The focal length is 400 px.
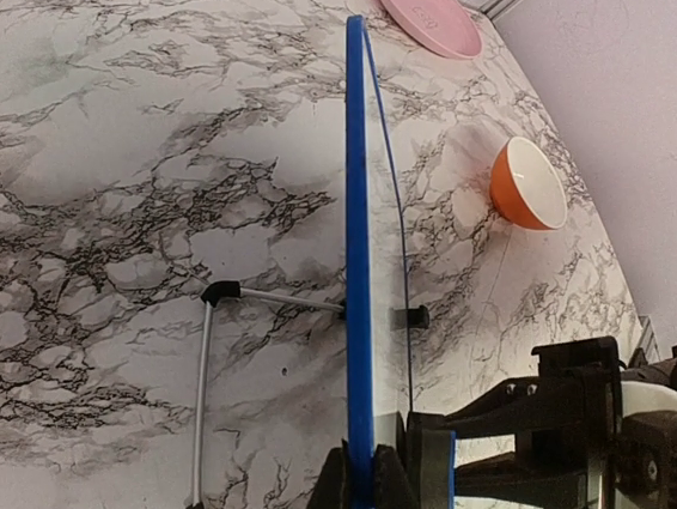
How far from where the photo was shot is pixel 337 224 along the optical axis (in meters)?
0.32

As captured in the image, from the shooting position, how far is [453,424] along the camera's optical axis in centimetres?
16.4

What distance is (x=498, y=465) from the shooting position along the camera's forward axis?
0.18 meters

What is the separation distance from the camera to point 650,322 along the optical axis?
642 mm

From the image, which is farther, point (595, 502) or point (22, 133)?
point (22, 133)

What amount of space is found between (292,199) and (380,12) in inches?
13.25

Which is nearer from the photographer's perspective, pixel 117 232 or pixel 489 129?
pixel 117 232

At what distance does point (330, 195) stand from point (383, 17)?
30.7 cm

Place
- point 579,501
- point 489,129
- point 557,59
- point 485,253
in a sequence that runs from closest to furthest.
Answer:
point 579,501, point 485,253, point 489,129, point 557,59

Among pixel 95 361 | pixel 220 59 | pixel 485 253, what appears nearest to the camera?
pixel 95 361

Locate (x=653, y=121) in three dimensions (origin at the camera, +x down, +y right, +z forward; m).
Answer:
(-0.244, 0.572, 0.552)

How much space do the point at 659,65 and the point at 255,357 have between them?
791 mm

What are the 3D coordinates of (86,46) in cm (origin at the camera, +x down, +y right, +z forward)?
(-16.6, -20.4, 25.3)

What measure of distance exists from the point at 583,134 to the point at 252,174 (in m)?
0.69

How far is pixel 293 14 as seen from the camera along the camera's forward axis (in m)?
0.38

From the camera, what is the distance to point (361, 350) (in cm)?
9.1

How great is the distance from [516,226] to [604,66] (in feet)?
1.49

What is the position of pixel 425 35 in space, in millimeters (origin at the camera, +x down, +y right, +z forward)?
(-283, 109, 461)

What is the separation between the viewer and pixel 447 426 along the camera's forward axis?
0.539ft

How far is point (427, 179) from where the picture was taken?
39.8cm

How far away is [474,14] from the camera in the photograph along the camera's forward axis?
2.134 feet

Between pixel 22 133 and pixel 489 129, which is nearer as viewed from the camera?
pixel 22 133

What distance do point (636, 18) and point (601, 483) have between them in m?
0.78
